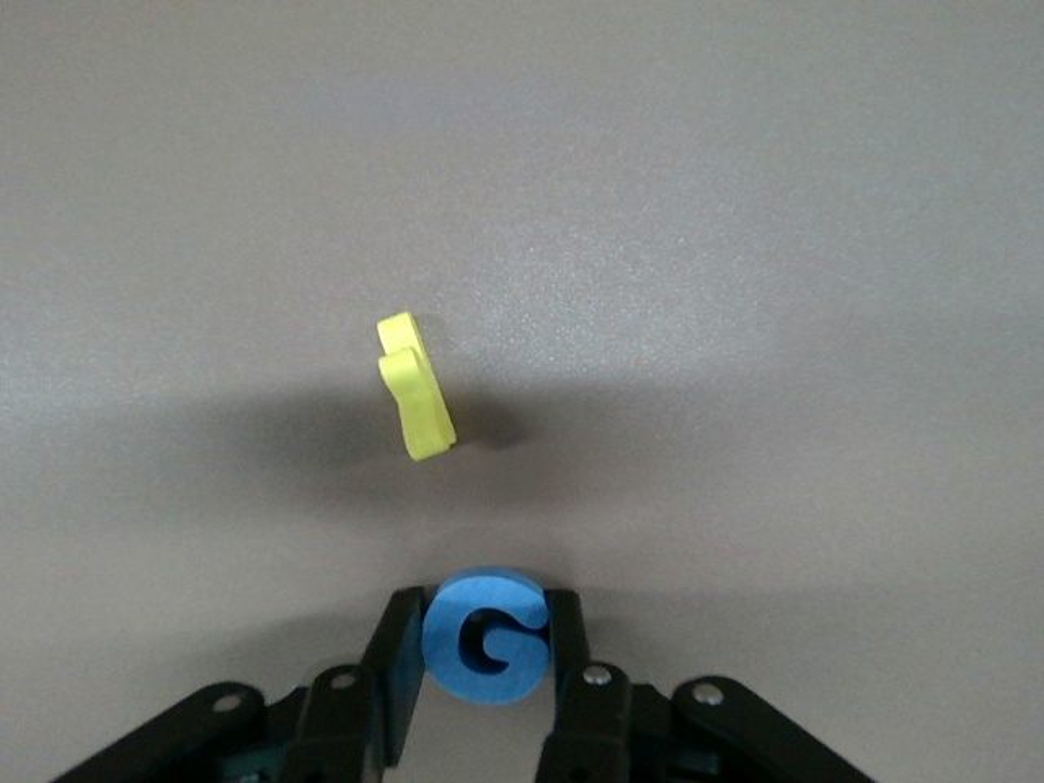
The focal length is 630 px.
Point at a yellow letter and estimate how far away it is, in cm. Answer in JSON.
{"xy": [416, 387], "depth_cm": 13.7}
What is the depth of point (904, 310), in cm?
14.9
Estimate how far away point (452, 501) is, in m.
0.153
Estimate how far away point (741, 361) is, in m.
0.150
